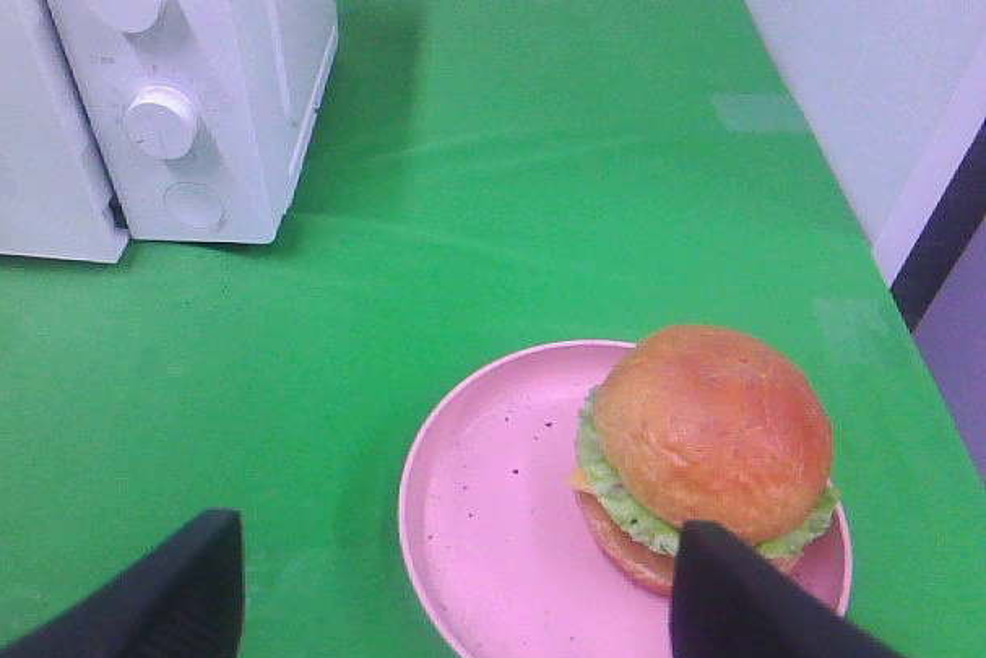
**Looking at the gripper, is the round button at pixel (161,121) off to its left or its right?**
left

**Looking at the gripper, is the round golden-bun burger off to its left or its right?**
right

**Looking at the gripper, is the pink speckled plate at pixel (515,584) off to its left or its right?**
right

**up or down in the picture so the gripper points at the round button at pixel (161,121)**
up

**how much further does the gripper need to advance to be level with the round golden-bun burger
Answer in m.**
0.192 m

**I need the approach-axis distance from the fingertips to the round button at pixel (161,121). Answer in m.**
0.357 m

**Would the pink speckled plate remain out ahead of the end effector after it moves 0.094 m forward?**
yes

